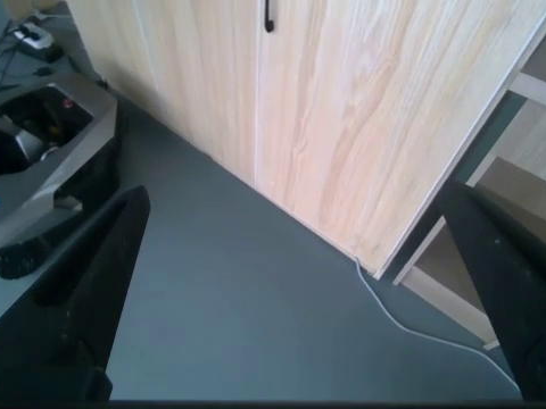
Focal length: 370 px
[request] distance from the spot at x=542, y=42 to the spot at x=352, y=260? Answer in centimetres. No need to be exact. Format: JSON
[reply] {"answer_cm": 73}
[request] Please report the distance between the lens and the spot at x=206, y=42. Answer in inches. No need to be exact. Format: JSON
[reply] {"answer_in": 33}
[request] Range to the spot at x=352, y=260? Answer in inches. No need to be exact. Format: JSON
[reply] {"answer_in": 44}
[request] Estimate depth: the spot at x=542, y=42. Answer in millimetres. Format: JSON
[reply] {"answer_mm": 527}
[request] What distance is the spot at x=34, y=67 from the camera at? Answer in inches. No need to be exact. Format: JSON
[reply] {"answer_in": 58}
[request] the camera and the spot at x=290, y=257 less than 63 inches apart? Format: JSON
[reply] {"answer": true}
